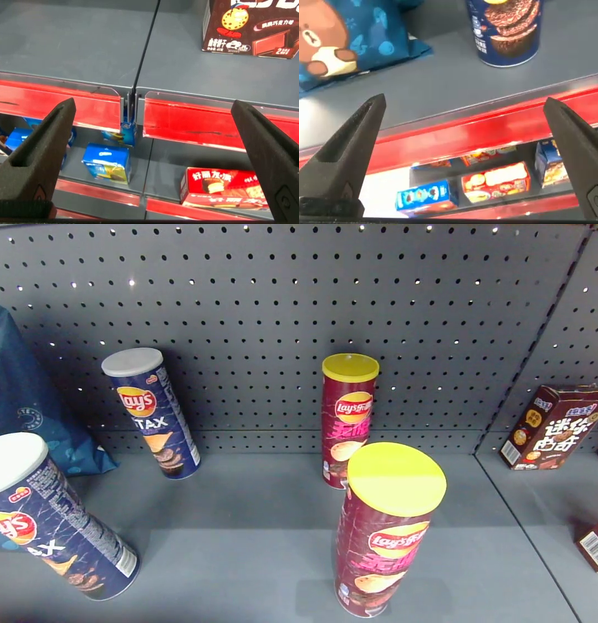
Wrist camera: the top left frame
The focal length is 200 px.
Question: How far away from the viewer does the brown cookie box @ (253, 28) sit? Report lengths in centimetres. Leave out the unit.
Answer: 19.0

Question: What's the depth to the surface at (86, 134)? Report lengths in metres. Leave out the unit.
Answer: 0.632

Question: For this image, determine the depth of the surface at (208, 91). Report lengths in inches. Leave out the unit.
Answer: 7.5

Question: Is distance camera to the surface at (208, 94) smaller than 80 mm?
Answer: no

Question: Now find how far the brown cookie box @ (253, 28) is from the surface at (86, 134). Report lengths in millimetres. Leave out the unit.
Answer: 550

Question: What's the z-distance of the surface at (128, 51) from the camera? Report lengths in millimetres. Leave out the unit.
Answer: 224

